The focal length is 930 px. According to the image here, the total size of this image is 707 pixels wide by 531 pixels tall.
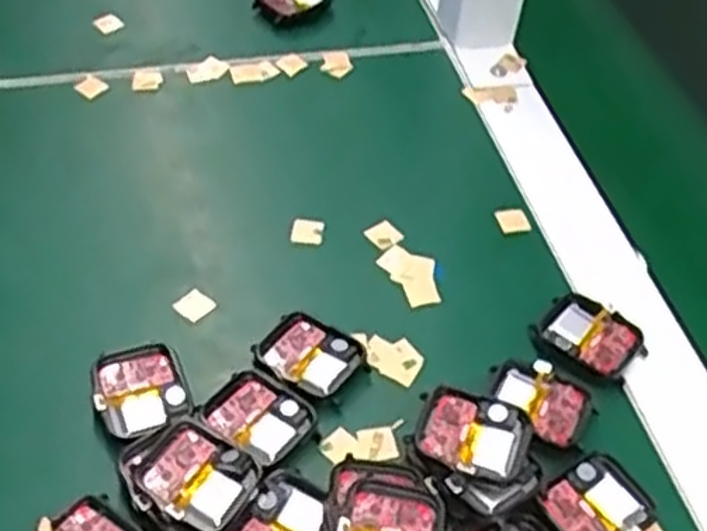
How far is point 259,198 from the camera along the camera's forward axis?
49.0cm

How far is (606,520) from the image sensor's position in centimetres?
36.9

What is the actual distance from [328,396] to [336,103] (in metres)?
0.219

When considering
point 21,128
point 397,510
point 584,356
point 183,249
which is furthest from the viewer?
point 21,128

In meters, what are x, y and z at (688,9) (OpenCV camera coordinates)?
(0.470, -0.361, 1.333)

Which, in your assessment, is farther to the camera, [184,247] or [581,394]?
[184,247]

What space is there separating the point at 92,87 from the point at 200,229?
132mm

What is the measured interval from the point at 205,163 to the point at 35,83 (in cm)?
12.8

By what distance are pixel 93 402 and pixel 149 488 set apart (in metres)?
0.051

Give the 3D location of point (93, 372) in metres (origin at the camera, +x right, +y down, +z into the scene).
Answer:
(-0.112, 0.046, 0.394)

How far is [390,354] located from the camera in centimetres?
42.3

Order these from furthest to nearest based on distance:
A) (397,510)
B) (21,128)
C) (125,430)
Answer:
1. (21,128)
2. (125,430)
3. (397,510)

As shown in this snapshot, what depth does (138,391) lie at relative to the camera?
1.292 ft

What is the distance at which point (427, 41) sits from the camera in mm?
593

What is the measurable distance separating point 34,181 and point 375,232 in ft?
0.590

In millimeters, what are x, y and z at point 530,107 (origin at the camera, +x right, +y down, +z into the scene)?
(105, -93, 555)

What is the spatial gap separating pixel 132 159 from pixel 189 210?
0.048m

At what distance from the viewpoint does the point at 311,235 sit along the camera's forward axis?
1.552 ft

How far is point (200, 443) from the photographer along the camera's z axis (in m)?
0.364

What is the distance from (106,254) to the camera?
45.9 cm

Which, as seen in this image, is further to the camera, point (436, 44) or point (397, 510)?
point (436, 44)

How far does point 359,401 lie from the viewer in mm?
405

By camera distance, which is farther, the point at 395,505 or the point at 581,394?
the point at 581,394
